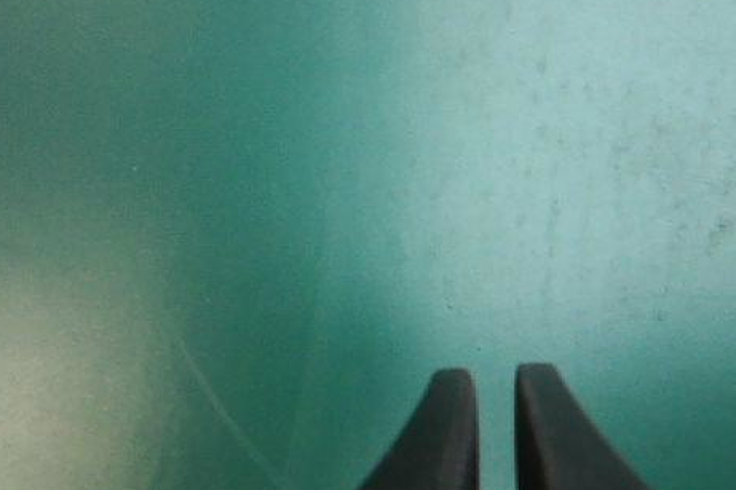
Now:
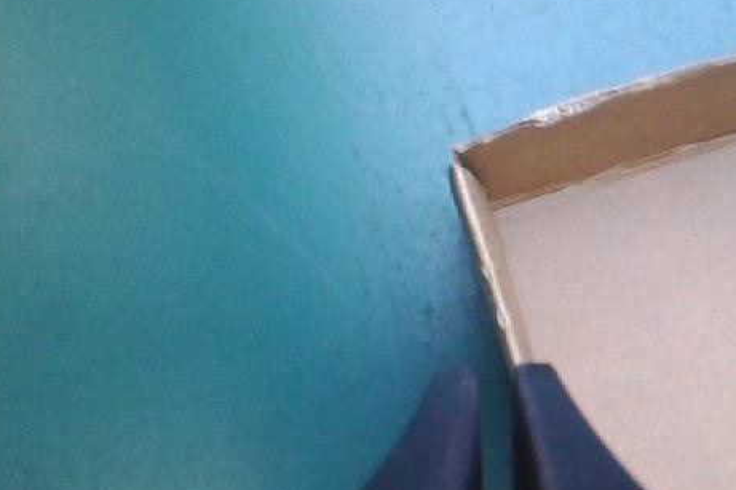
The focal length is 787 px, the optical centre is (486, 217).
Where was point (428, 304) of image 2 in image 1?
out of view
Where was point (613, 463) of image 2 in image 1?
on the gripper
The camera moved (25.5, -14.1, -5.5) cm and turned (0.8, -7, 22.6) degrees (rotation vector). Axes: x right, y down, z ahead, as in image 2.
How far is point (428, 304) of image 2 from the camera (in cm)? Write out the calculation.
In image 1: out of view, so can't triangulate
Depth ≈ 31.6 cm
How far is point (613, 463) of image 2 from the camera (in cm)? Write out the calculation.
In image 1: it moves with the camera, so can't triangulate
Depth ≈ 8.8 cm
